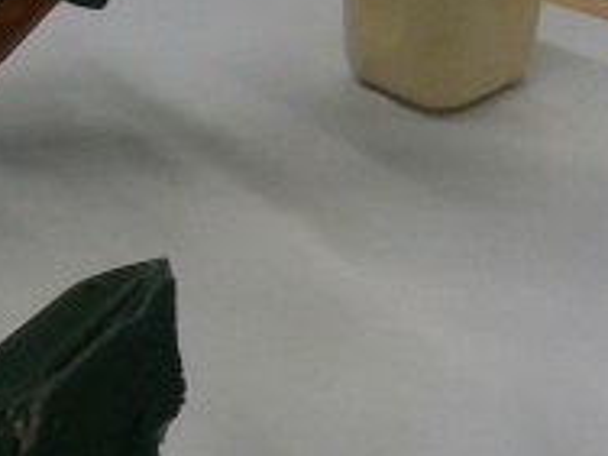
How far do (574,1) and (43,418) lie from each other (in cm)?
56.2

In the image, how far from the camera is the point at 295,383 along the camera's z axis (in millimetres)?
220

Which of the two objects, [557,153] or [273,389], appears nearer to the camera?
[273,389]

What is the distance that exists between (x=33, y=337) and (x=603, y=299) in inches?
8.34

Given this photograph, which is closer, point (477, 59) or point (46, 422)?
point (46, 422)

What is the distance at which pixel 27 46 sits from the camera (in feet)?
1.483

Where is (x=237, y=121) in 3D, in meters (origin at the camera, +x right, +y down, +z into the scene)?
(-0.032, -0.053, 0.363)

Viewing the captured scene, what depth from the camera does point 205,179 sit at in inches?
12.60

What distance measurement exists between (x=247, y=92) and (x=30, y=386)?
334 millimetres

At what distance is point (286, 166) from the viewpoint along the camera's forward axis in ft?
1.066

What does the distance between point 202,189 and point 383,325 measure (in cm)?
11.5

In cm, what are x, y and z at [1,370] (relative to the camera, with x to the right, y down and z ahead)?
(-2.8, 1.4, 7.1)

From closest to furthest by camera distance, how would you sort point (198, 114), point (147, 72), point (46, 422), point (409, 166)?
point (46, 422)
point (409, 166)
point (198, 114)
point (147, 72)

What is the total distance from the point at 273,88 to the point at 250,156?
7.2 centimetres

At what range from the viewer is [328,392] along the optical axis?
0.709 feet

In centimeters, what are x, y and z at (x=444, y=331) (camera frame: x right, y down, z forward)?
(4.8, 3.5, 23.3)

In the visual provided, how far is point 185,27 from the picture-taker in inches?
18.37

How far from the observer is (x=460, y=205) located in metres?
0.293

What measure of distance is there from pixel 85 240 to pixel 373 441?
0.148 metres

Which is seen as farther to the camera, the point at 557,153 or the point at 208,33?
the point at 208,33

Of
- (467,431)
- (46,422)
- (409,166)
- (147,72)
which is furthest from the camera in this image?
(147,72)

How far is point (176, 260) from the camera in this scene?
27.4cm

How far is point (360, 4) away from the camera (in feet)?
1.171
